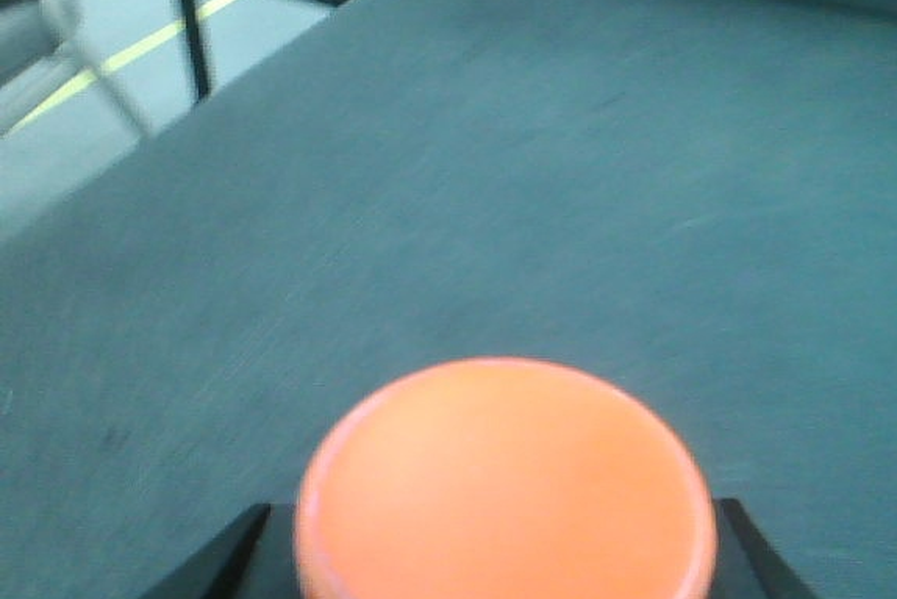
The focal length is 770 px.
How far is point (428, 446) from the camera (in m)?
0.090
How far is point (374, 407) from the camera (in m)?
0.095
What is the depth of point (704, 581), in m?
0.079
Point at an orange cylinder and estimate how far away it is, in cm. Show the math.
Position in the image: (505, 526)
Edges: (296, 549), (714, 549)
Span in pixels = 714 - 296 = 418 px
Physical span ~ 4.4 cm
Distance = focal length * physical span / span in pixels = 770 * 4.4 / 418 = 8.1 cm
